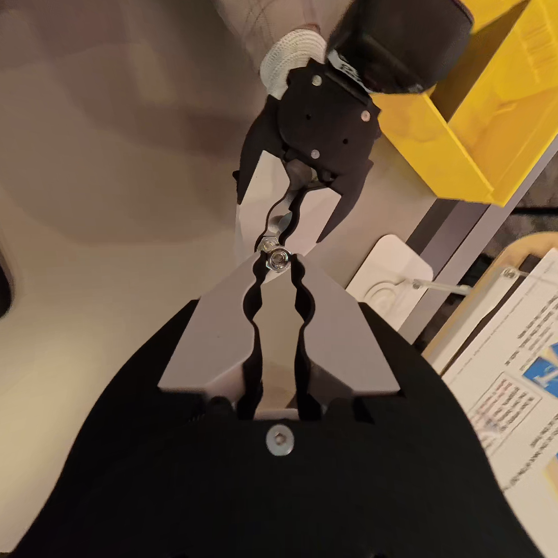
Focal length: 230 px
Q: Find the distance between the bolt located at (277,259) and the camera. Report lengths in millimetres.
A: ~141 mm
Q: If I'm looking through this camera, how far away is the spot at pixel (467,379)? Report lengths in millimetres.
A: ~270 mm
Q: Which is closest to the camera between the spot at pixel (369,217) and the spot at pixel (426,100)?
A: the spot at pixel (426,100)
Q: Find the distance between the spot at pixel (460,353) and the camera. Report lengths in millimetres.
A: ~275 mm
